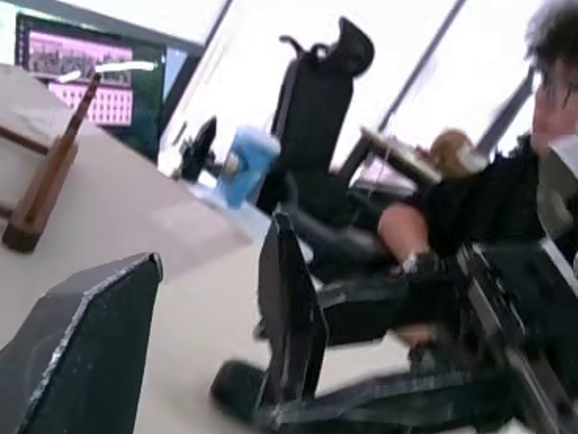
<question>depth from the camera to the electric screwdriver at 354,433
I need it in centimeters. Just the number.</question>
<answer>17.4</answer>
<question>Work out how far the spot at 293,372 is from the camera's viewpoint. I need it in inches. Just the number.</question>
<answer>6.9</answer>
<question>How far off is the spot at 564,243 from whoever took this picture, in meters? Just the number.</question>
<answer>0.193</answer>
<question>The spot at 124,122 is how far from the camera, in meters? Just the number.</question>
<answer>1.091</answer>
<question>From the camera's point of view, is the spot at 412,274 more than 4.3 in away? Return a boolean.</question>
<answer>True</answer>
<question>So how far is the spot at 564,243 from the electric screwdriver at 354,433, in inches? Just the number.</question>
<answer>3.6</answer>
